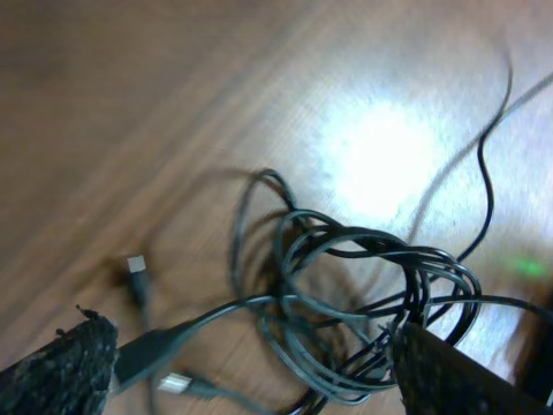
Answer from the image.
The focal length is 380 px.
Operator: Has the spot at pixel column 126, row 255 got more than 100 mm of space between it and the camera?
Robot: yes
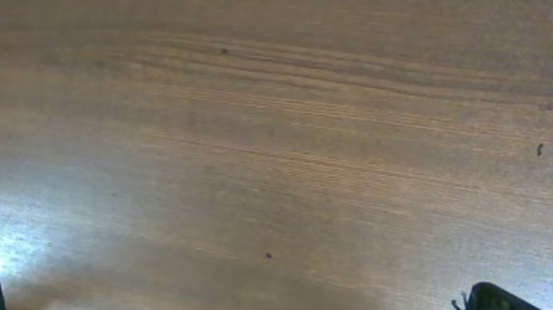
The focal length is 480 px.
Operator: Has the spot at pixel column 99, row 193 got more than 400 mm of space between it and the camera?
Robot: yes
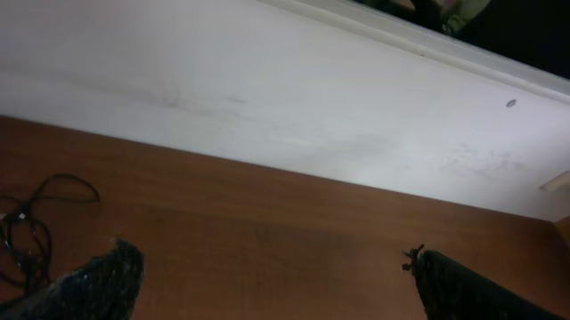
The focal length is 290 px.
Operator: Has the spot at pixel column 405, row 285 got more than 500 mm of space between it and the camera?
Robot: yes
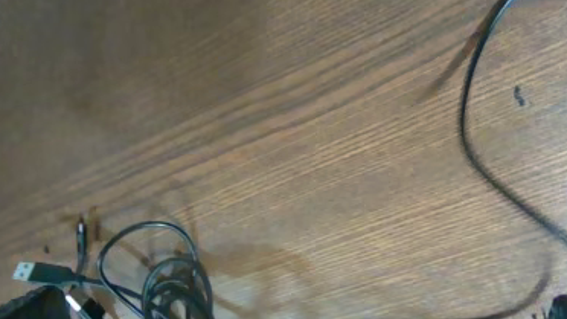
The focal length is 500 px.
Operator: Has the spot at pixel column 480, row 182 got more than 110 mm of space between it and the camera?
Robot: yes
